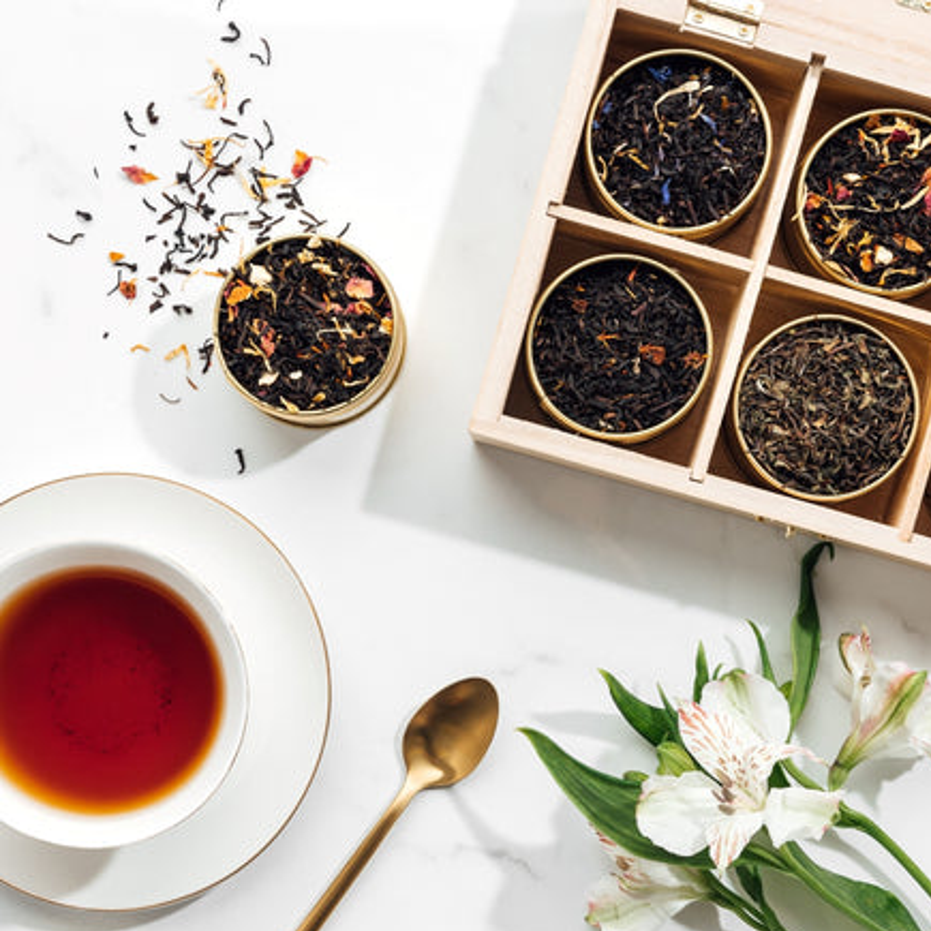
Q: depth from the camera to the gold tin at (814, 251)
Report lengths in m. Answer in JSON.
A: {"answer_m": 0.540}
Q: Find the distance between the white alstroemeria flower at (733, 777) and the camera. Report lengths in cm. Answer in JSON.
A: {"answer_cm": 50.6}
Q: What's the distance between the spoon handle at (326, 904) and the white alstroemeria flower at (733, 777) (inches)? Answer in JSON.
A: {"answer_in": 6.3}
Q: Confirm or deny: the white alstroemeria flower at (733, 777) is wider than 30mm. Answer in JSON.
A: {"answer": true}
